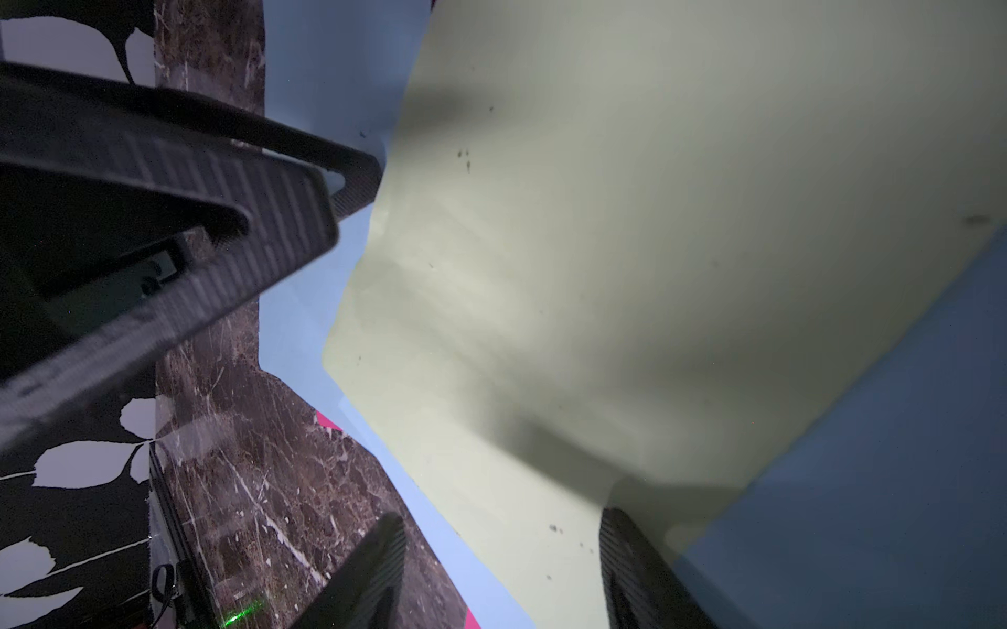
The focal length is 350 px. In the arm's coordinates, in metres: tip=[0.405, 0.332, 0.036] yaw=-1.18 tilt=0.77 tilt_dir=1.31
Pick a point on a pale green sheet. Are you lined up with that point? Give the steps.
Pale green sheet: at (687, 197)
Where the gripper would land if it went straight down: (533, 498)
Gap right in the image ≈ 0.043 m
Gap up in the image ≈ 0.076 m
Image right, in the arm's axes = (cos(yaw), sin(yaw)) = (cos(-1.18), sin(-1.18)) = (0.381, -0.925)
Image up, in the arm's axes = (-sin(yaw), cos(yaw)) = (0.925, 0.381)
Move = gap right × image right + gap up × image up = 0.043 × (0.381, -0.925) + 0.076 × (0.925, 0.381) = (0.087, -0.011) m
New position = tip + move = (0.405, 0.332) + (0.087, -0.011) = (0.492, 0.321) m
Distance to move = √(0.087² + (-0.011)²) = 0.088 m
Lined up (within 0.02 m)? 0.088 ≥ 0.02, so no
